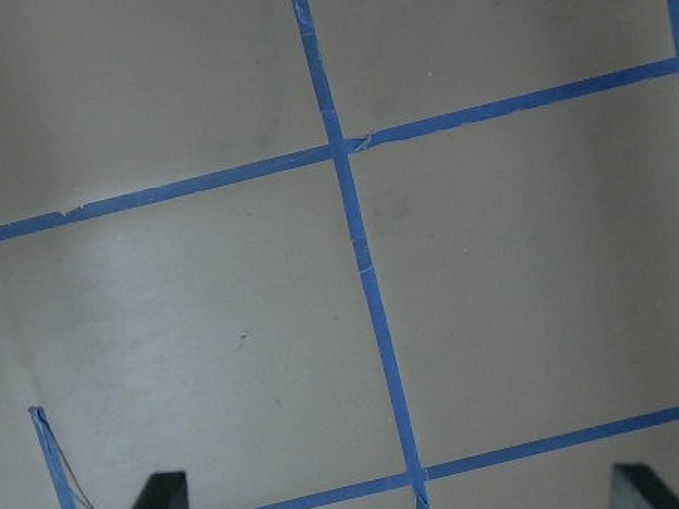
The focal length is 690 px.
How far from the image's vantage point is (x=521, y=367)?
1.609ft

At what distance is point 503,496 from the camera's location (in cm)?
50.6

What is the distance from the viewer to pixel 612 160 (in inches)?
18.39

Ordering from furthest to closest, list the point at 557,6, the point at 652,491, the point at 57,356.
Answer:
the point at 57,356 > the point at 557,6 > the point at 652,491

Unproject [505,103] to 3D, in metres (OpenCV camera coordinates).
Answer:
(0.110, -0.101, 0.460)

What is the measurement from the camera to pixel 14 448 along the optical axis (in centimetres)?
49.3

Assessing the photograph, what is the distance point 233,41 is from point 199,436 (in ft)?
0.896

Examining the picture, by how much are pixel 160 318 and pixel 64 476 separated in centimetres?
13.5

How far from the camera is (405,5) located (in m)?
0.448

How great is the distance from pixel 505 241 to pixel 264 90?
0.192m

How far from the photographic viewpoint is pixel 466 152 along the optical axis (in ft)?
1.525

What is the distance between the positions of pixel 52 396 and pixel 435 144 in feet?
1.037

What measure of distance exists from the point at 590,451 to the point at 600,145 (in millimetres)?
218

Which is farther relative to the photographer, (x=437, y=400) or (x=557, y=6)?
(x=437, y=400)

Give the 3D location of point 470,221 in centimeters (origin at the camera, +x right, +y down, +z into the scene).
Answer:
(9.0, -2.2, 47.2)

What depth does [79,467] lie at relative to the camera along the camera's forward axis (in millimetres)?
497

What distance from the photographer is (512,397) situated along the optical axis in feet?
1.620

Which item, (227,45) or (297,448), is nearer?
(227,45)

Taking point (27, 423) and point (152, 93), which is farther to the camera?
point (27, 423)

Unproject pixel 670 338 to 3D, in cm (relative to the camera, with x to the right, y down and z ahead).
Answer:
(23.3, 5.9, 48.9)

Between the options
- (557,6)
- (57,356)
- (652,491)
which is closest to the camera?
(652,491)

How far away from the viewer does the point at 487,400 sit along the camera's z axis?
0.494 metres

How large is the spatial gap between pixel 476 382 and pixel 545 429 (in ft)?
0.200
